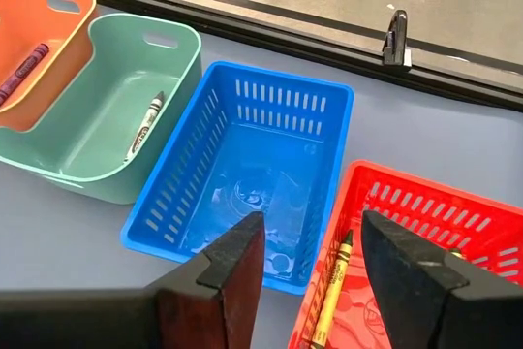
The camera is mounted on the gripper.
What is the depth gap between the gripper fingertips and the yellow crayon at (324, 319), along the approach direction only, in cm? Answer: about 5.7 cm
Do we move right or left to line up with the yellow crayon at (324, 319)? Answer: right
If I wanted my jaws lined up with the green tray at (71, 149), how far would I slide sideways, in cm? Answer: left 18.8 cm
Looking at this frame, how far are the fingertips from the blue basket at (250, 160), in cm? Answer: about 16.3 cm
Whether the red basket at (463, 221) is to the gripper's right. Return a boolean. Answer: true
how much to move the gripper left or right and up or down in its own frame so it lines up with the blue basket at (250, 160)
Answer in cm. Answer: left 4.2 cm; down 2.7 cm
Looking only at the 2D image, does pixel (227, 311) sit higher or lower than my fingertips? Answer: lower
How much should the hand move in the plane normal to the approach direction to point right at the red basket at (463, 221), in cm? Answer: right 10.3 cm; down 4.4 cm
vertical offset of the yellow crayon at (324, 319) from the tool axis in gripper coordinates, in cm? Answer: down 10.0 cm
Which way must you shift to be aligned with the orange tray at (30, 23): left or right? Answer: left
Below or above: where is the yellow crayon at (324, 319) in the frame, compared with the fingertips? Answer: below
